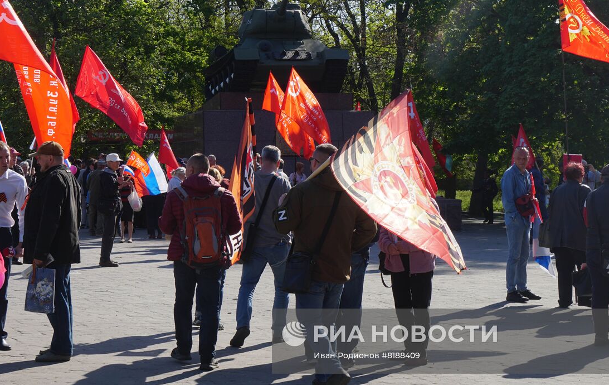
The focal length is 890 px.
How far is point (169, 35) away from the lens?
38.2 metres

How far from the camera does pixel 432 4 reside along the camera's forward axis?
30366 millimetres

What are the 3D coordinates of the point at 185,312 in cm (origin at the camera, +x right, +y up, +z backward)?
(-96, -97, -716)

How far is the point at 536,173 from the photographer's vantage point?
12.6 metres

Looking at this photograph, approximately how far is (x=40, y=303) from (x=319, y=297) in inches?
91.4

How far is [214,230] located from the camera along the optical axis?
6.83 meters

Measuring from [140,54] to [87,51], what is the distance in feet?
72.4

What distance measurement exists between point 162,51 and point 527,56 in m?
16.5

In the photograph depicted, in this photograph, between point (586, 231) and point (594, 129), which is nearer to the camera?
point (586, 231)

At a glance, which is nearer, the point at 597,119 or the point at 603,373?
the point at 603,373

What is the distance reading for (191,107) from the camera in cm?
4140

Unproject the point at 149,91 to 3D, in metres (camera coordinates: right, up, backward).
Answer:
(-5.99, 3.89, -34.34)

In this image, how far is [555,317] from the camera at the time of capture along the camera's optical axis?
9.69 meters

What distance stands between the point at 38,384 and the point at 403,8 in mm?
32212

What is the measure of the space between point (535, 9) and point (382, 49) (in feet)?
36.6

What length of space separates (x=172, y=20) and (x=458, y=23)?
51.1 ft

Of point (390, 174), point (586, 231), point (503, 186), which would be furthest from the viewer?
point (503, 186)

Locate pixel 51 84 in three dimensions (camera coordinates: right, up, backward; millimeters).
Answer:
(-2946, 1256, -10296)

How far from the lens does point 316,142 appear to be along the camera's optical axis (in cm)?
1686

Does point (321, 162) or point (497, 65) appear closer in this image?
point (321, 162)

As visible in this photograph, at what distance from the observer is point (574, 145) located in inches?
1101

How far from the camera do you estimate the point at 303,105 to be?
15.8 m

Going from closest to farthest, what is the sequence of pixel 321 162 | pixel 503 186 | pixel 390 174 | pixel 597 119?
pixel 390 174
pixel 321 162
pixel 503 186
pixel 597 119
